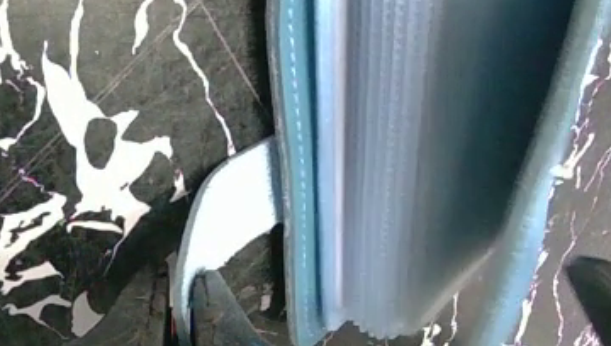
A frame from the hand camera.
Out of the spot at pixel (4, 38) and the spot at pixel (153, 219), which is closer in?
the spot at pixel (4, 38)

What is the distance between the camera and the spot at pixel (367, 4)? No need to be exact.
13 cm

Okay, the spot at pixel (231, 304) versus the spot at pixel (252, 121): which one's closer to the camera?
the spot at pixel (231, 304)

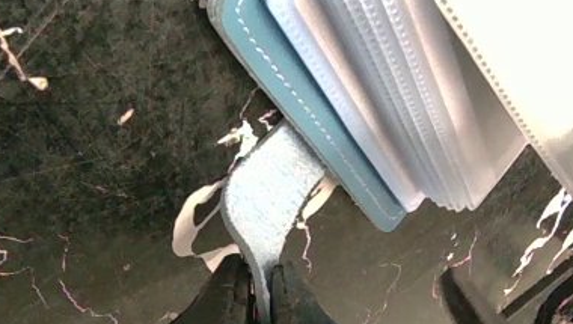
Out of the spot at pixel (454, 163) and the spot at pixel (355, 315), which is closer in?
the spot at pixel (454, 163)

What is the distance between the camera and the spot at pixel (523, 256)? No need to be exact.
31 cm

